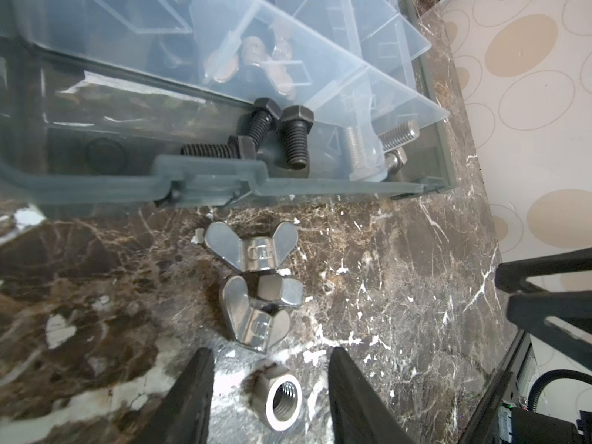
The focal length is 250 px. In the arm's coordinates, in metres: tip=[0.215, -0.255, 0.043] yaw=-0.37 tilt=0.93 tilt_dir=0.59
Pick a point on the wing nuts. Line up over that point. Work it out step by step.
Wing nuts: pixel (251, 251)
Spot straight below the gripper: (220, 349)
Offset right in the picture ≈ 0.008 m
Offset up in the picture ≈ 0.044 m
Picture right, in the arm's axes = (cos(yaw), sin(yaw)) = (cos(-0.37), sin(-0.37)) = (0.932, -0.362)
Picture up, in the arm's axes = (-sin(yaw), cos(yaw)) = (0.362, 0.932)
Move = offset right × picture right + offset up × picture up = 0.008 × (0.932, -0.362) + 0.044 × (0.362, 0.932) = (0.023, 0.038) m
Target = tip + move = (0.215, -0.255) + (0.023, 0.038) = (0.238, -0.217) m
Distance to move = √(0.023² + 0.038²) = 0.044 m
Already lined up (within 0.02 m)? 0.044 ≥ 0.02, so no
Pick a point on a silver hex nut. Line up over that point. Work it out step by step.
Silver hex nut: pixel (276, 396)
Spot straight below the gripper: (220, 349)
Offset right in the picture ≈ 0.032 m
Offset up in the picture ≈ -0.025 m
Picture right, in the arm's axes = (cos(yaw), sin(yaw)) = (cos(-0.37), sin(-0.37)) = (0.932, -0.362)
Picture up, in the arm's axes = (-sin(yaw), cos(yaw)) = (0.362, 0.932)
Move = offset right × picture right + offset up × picture up = 0.032 × (0.932, -0.362) + (-0.025) × (0.362, 0.932) = (0.021, -0.035) m
Target = tip + move = (0.215, -0.255) + (0.021, -0.035) = (0.236, -0.290) m
Distance to move = √(0.021² + (-0.035)²) = 0.041 m
Already lined up (within 0.02 m)? 0.041 ≥ 0.02, so no
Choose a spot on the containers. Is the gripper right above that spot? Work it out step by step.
Containers: pixel (210, 184)
Spot straight below the gripper: (220, 349)
Offset right in the picture ≈ -0.031 m
Offset up in the picture ≈ 0.058 m
Picture right, in the arm's axes = (cos(yaw), sin(yaw)) = (cos(-0.37), sin(-0.37)) = (0.932, -0.362)
Picture up, in the arm's axes = (-sin(yaw), cos(yaw)) = (0.362, 0.932)
Move = offset right × picture right + offset up × picture up = -0.031 × (0.932, -0.362) + 0.058 × (0.362, 0.932) = (-0.008, 0.065) m
Target = tip + move = (0.215, -0.255) + (-0.008, 0.065) = (0.207, -0.190) m
Distance to move = √((-0.008)² + 0.065²) = 0.065 m
Lined up (within 0.02 m)? 0.065 ≥ 0.02, so no
